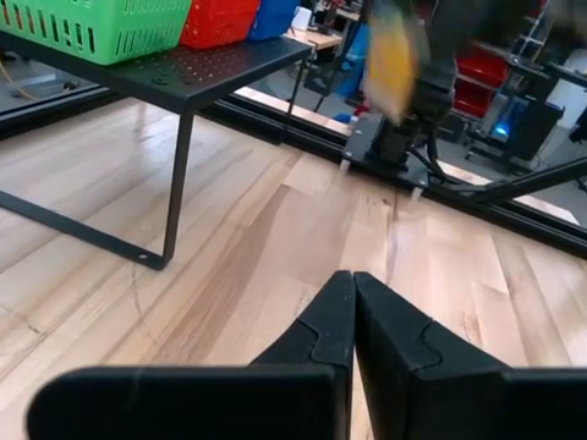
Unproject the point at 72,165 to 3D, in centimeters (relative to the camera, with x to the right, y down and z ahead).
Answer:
(-20.9, -5.2, 38.9)

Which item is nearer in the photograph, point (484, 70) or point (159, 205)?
point (159, 205)

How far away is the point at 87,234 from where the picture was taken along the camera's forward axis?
0.316 meters

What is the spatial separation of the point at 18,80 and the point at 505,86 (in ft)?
12.111

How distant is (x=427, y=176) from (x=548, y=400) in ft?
1.818

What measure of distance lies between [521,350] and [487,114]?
380.3 centimetres

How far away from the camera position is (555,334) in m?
0.371

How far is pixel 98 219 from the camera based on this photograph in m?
0.334

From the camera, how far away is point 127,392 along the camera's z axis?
0.035 m

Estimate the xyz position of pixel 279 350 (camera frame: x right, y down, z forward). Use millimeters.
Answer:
(-2, 21, 64)

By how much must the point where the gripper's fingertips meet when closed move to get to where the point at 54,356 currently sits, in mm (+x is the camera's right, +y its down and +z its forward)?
(-151, 57, 121)

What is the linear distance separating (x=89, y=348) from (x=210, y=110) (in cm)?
40.9

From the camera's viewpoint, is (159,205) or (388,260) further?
(388,260)

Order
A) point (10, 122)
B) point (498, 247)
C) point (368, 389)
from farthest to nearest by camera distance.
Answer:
point (498, 247) → point (10, 122) → point (368, 389)

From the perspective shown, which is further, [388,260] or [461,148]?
[461,148]

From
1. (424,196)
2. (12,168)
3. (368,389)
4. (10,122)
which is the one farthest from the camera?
(424,196)

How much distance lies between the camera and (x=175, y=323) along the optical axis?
0.269 m

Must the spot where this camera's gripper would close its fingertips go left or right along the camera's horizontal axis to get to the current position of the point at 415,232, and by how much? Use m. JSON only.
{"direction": "right", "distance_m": 0.127}

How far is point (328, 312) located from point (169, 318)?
0.719ft

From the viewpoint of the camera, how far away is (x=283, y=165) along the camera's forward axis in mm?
510

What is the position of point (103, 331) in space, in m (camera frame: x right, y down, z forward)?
(-0.117, 0.069, 0.251)

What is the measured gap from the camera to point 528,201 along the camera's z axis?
2.063 feet

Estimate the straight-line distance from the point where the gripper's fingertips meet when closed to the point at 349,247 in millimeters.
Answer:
294

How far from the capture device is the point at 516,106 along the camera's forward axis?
345.5 cm

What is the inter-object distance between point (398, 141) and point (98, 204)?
369 millimetres

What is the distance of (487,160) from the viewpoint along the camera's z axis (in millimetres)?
3532

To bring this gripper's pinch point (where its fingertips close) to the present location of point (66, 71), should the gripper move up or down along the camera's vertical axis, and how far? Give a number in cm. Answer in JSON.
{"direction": "up", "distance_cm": 10.7}
